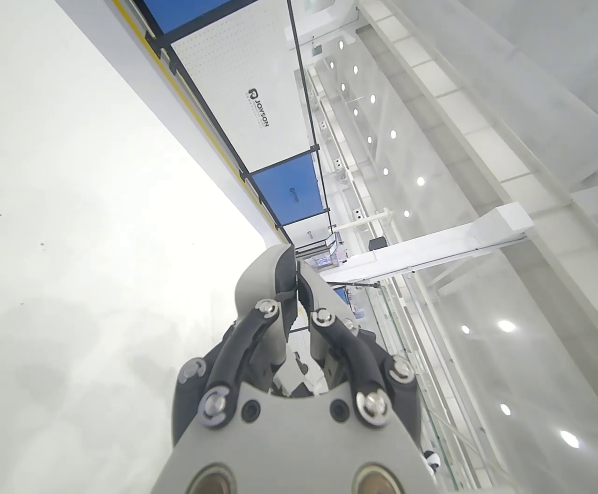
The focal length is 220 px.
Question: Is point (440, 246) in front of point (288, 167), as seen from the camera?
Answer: No.

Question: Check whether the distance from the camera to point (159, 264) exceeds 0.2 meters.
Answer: Yes.

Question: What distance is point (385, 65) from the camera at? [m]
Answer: 3.92 meters.

